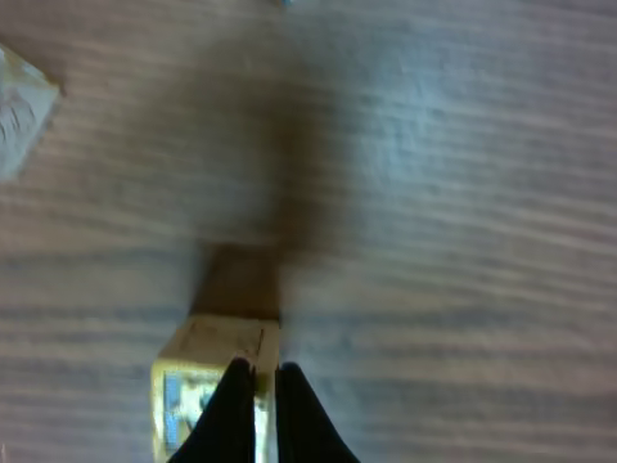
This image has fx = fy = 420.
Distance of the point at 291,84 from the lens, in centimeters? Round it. Around 11 centimeters
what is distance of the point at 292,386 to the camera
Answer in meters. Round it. Around 0.08 meters
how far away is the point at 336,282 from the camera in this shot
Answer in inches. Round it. Around 5 inches
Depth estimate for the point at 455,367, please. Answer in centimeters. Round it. Around 13 centimeters
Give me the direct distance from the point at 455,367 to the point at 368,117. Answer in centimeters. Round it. Around 8 centimeters
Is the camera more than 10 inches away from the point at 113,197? No
